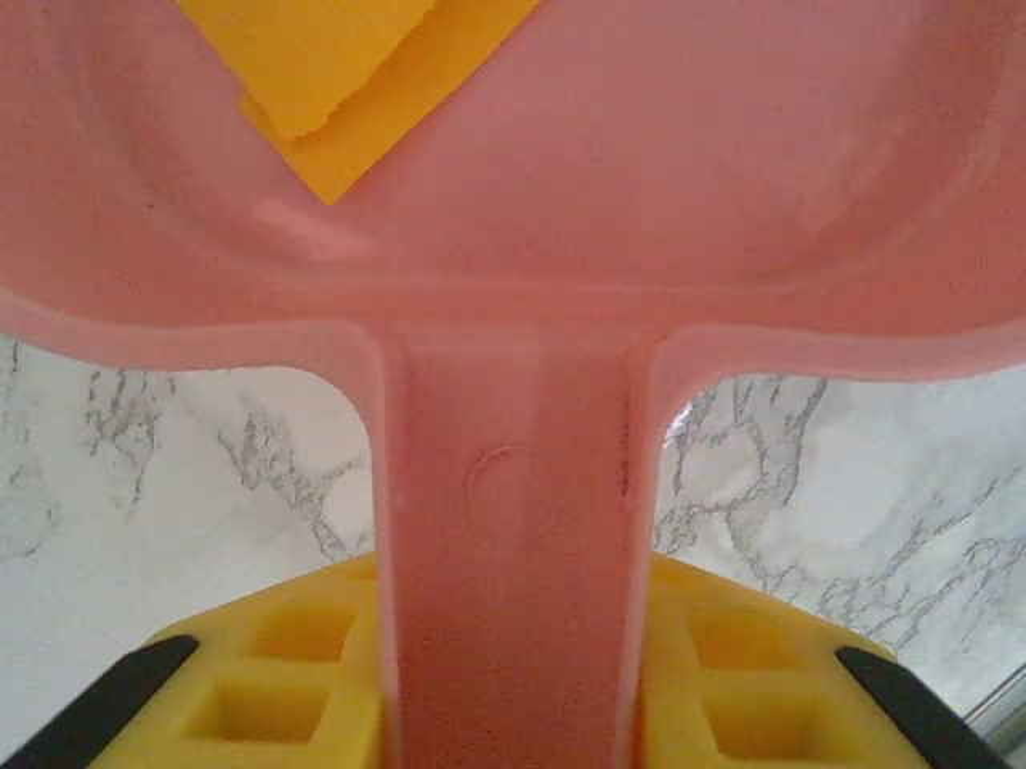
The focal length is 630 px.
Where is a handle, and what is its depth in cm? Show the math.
Location: (515, 471)
Edge pixels: (379, 548), (650, 548)
Size in the image = 650 − 379 = 271 px
Physical size ≈ 2.5 cm
Depth = focal length × physical size / size in the image = 630 × 2.5 / 271 = 5.8 cm
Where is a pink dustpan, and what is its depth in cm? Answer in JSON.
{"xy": [670, 196], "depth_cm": 8.8}
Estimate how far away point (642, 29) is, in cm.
8.3
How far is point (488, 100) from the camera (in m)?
0.086
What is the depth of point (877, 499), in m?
0.131
